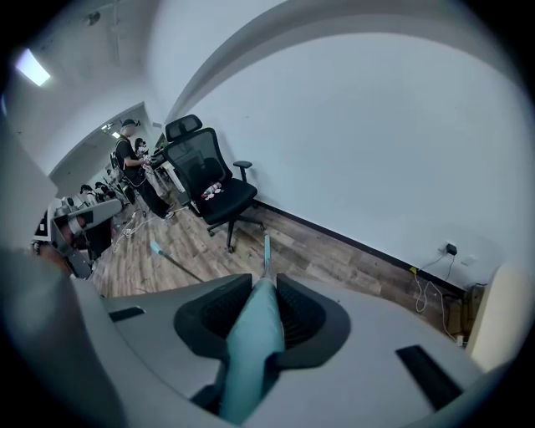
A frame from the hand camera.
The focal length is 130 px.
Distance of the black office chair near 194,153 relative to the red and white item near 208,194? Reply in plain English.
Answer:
Going straight from the red and white item near 208,194 to the black office chair near 194,153 covers 42.0 cm.
